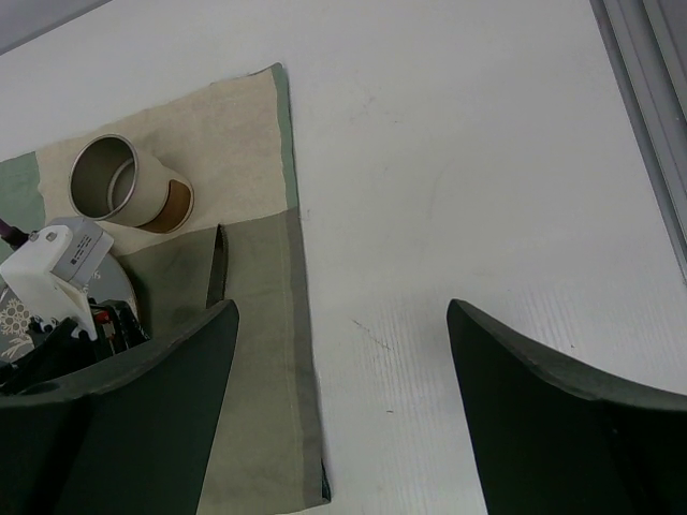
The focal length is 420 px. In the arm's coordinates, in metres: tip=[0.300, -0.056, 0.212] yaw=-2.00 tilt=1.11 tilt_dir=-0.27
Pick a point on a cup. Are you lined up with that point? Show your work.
Cup: pixel (120, 185)
Spot straight below the gripper: (419, 332)
Error right in the picture: about -0.282 m
Error up in the picture: about 0.146 m
Picture right, in the arm's axes = (cos(yaw), sin(yaw)) = (cos(-2.00), sin(-2.00)) = (-0.416, -0.909)
Picture up, in the arm's axes = (-sin(yaw), cos(yaw)) = (0.909, -0.416)
Move = error right * picture right + error up * picture up = -0.282 * (-0.416, -0.909) + 0.146 * (0.909, -0.416) = (0.250, 0.196) m
New position = tip + move = (0.300, -0.056) + (0.250, 0.196) = (0.550, 0.140) m
Distance to move = sqrt(0.250^2 + 0.196^2) = 0.318 m
Lined up (within 0.02 m)? 0.318 >= 0.02, so no
